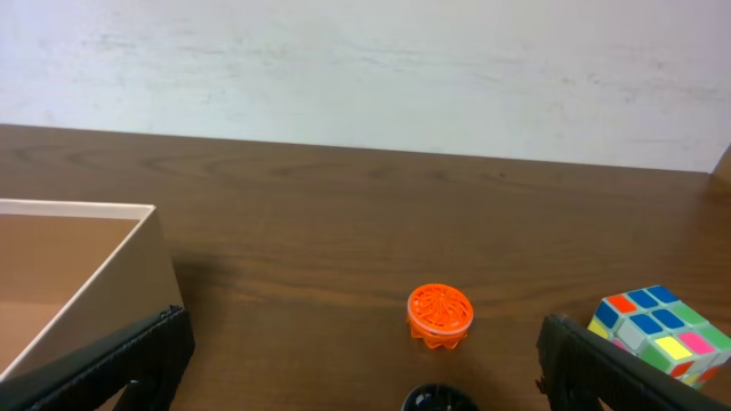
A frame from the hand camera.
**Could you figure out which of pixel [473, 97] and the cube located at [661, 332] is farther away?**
pixel [473, 97]

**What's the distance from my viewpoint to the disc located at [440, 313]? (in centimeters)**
29.1 cm

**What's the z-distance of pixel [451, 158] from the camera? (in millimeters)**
601 mm

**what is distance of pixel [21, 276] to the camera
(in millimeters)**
288 mm

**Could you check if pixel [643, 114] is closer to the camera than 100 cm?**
yes

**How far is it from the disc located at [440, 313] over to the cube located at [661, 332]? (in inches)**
5.7 in

